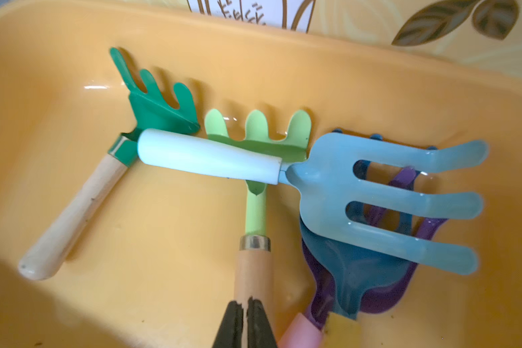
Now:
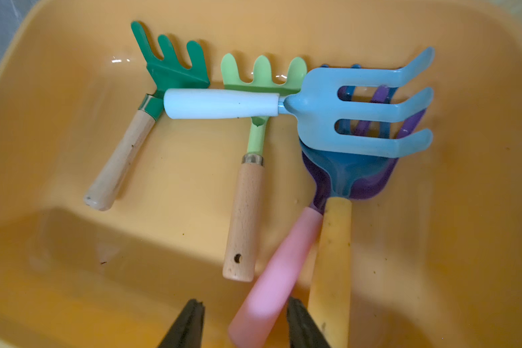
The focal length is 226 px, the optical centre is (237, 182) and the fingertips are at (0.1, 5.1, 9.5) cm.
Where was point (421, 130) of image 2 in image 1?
[460, 246]
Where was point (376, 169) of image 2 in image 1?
[393, 275]
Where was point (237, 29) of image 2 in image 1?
[237, 74]
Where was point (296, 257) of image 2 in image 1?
out of view
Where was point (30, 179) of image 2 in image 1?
out of view
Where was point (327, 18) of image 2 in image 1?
[348, 80]
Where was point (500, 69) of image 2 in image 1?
out of view
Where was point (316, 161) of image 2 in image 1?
[319, 254]
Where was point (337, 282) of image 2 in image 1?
out of view
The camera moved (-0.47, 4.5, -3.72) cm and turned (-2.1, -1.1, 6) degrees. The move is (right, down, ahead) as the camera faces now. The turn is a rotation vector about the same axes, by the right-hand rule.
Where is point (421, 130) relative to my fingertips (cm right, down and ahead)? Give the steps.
Same point in image 1: (460, 246)
Lens distortion: small, but non-square pixels can throw off triangulation
Depth by eye ≈ 16.0 cm
Right of the camera ≈ 13.0 cm
Down from the camera ≈ -3.4 cm
From the fingertips = (right, down, depth) - fingertips = (13.0, -3.4, 16.0) - (0.1, 5.1, 9.5) = (12.9, -8.5, 6.5) cm
Between the fingers? no
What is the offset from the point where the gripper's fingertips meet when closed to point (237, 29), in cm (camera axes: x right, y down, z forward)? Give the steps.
Same point in image 1: (237, 74)
Lens distortion: small, but non-square pixels can throw off triangulation
Depth by eye ≈ 18.5 cm
Right of the camera ≈ 0.0 cm
Down from the camera ≈ -11.7 cm
From the fingertips = (right, down, depth) - fingertips = (0.0, -11.7, 18.5) - (0.1, 5.1, 9.5) = (-0.1, -16.8, 9.0) cm
Between the fingers? no
